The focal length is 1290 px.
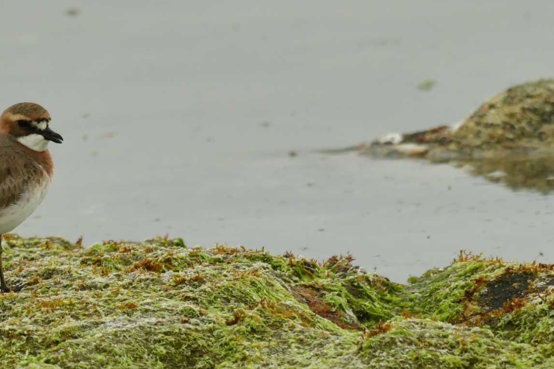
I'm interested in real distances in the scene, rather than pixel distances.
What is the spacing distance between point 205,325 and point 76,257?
8.06 feet

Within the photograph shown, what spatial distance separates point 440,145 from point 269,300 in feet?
26.7

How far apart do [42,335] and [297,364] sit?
6.46 feet

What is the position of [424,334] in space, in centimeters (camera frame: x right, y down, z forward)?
(109, 112, 958)

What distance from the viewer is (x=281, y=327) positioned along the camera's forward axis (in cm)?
1018

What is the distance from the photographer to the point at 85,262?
38.7 ft

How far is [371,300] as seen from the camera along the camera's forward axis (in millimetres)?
11452

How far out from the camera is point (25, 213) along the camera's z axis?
11.4 metres

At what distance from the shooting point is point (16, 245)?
13.3 metres

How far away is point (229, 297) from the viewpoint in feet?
34.7

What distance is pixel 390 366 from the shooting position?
9.31m

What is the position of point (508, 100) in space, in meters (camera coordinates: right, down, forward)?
(3.31, -1.21, 18.44)

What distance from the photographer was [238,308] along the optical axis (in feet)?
33.9

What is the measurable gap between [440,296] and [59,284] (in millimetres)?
3265

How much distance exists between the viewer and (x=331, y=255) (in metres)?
13.5

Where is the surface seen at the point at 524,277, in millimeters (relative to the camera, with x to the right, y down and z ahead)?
(2102, 794, 10942)
